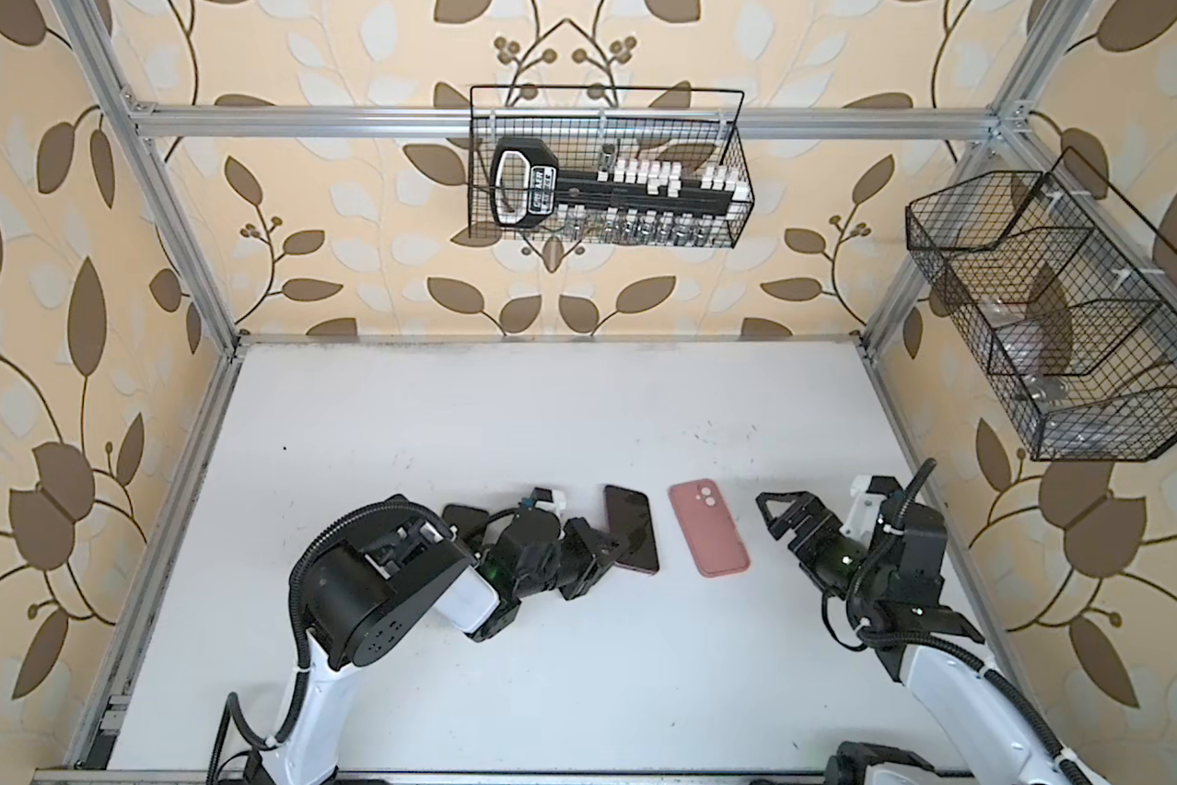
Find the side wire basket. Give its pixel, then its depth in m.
(1013, 258), 0.878 m
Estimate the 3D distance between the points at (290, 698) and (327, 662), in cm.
8.5
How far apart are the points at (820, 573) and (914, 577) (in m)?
0.121
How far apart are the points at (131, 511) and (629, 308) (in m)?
0.861
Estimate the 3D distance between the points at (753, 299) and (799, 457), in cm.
29.7
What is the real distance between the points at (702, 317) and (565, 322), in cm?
24.8
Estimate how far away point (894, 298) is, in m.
1.162
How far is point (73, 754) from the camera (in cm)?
85.0
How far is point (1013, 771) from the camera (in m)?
0.460
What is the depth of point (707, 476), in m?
1.048
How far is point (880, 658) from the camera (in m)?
0.641
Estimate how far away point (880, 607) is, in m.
0.647
